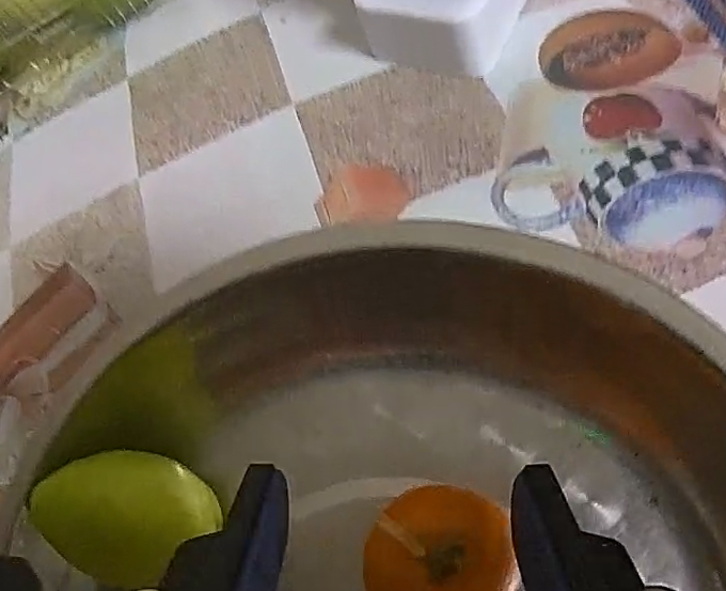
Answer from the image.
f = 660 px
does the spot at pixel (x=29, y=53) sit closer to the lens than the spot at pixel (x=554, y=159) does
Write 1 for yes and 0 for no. 0
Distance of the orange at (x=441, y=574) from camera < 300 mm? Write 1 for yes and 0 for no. 1
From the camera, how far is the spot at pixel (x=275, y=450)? 184 mm.
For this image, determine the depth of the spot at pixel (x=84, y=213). 246 mm.
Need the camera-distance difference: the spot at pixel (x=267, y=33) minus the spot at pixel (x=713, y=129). 70 mm.
